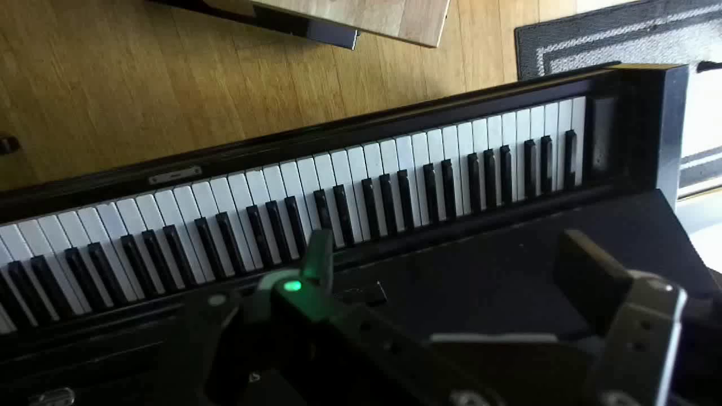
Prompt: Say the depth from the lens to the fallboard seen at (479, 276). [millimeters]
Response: That's 578 mm.

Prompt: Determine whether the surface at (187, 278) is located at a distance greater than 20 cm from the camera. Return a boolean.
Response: True

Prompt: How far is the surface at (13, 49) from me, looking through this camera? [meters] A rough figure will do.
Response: Maybe 1.07 m.

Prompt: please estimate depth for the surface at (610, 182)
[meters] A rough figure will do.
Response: Approximately 0.66 m.

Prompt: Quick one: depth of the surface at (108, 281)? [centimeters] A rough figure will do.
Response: 56 cm or so.

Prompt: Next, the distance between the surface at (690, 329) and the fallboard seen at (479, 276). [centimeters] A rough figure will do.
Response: Around 48 cm, point to point.

